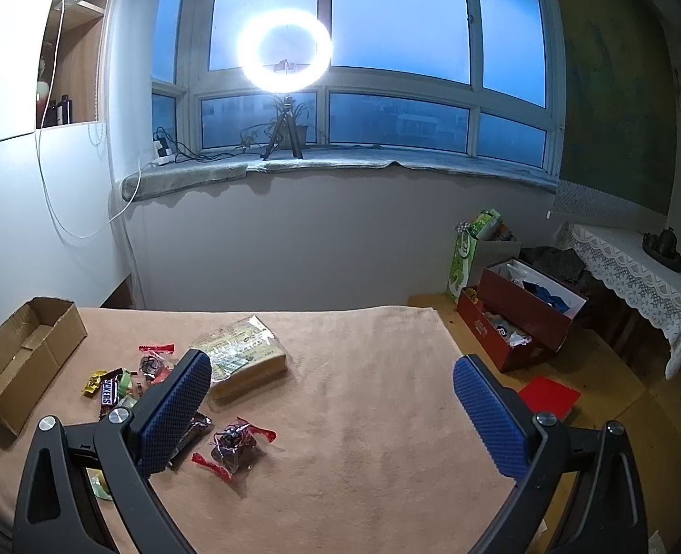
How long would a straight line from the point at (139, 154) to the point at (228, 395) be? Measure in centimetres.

97.1

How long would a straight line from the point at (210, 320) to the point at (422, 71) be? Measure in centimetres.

164.4

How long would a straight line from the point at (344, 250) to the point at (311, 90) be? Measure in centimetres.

98.0

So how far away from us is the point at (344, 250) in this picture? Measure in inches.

34.7

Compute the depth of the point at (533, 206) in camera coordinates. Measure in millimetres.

887

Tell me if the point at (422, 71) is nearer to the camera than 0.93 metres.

No.

